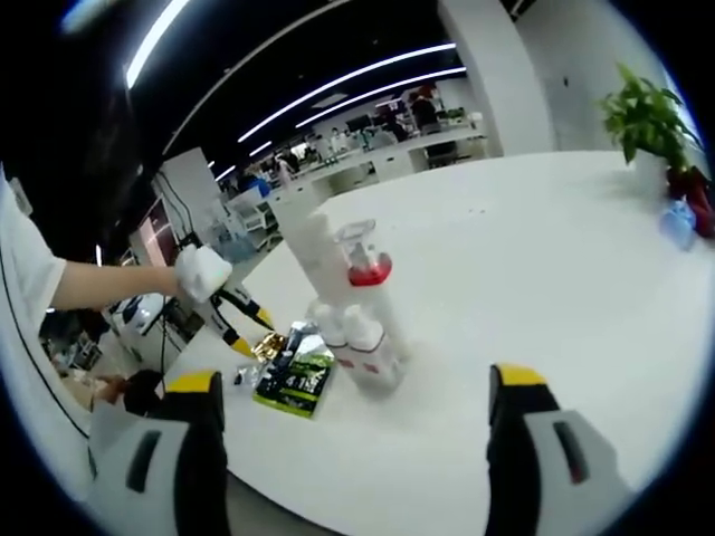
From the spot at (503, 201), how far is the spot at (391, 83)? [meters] 5.28 m.
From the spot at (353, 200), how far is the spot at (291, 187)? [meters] 2.10 m.
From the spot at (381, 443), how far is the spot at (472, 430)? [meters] 0.09 m.
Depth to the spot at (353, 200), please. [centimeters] 99 cm.
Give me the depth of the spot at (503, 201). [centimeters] 49 cm.
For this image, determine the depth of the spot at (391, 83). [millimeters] 3986 mm.
